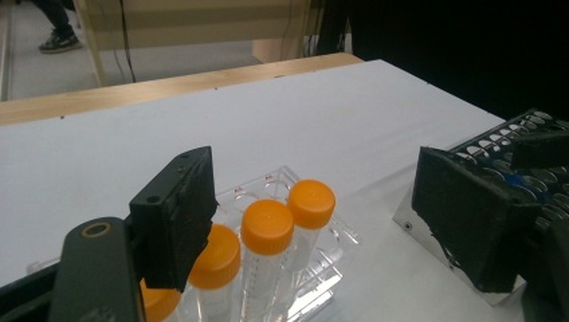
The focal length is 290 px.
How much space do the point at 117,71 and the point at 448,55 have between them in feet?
5.03

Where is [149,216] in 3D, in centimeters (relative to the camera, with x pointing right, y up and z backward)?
(-2.9, -1.2, -6.3)

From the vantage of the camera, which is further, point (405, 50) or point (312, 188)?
point (405, 50)

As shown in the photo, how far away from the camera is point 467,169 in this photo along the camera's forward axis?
0.08m

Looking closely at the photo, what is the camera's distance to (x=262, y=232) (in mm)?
110

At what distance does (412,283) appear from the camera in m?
0.24

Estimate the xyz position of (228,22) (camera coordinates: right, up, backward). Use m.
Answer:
(-0.296, 0.742, -1.548)

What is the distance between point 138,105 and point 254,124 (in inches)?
6.09

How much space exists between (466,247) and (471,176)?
0.02m

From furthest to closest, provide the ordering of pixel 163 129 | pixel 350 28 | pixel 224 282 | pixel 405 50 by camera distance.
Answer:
pixel 350 28 > pixel 405 50 > pixel 163 129 > pixel 224 282

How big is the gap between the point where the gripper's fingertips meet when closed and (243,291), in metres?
0.07

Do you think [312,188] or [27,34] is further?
[27,34]

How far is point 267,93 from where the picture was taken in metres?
0.46

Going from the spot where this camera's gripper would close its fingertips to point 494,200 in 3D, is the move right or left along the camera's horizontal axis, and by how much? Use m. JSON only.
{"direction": "right", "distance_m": 0.040}

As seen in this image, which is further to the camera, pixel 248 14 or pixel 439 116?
pixel 248 14

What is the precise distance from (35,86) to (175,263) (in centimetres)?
222.7

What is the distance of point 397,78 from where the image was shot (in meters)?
0.58

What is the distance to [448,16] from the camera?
105.1 cm

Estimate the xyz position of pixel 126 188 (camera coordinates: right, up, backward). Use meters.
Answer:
(-0.150, -0.026, -0.275)

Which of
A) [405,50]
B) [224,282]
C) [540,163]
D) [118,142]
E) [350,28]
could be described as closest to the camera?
[224,282]

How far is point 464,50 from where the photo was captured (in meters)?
1.03

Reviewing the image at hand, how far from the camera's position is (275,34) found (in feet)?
5.63

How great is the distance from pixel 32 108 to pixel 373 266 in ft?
1.52

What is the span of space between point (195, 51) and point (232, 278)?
8.114ft

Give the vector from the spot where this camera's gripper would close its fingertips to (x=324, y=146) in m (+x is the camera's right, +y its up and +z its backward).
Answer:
(0.040, 0.020, -0.255)

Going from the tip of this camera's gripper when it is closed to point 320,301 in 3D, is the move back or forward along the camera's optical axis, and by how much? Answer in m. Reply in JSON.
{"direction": "forward", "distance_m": 0.102}

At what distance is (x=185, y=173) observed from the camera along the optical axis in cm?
7.6
